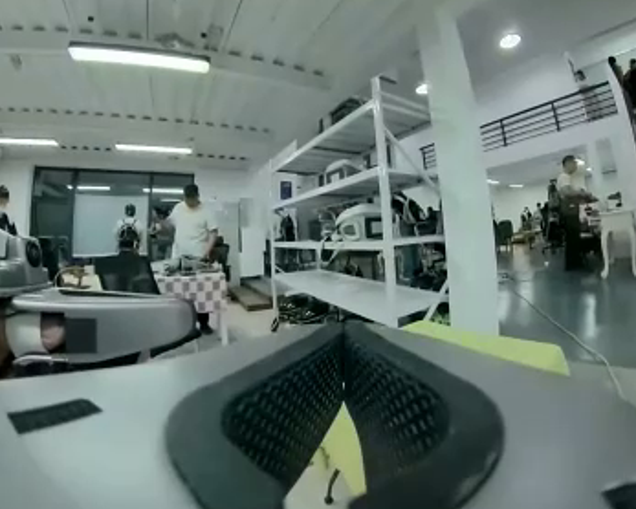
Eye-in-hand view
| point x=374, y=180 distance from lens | 70.9 in |
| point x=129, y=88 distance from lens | 104.9 in |
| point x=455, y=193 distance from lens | 59.6 in |
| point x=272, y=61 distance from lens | 93.5 in |
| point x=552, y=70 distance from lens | 167.3 in |
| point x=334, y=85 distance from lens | 105.5 in |
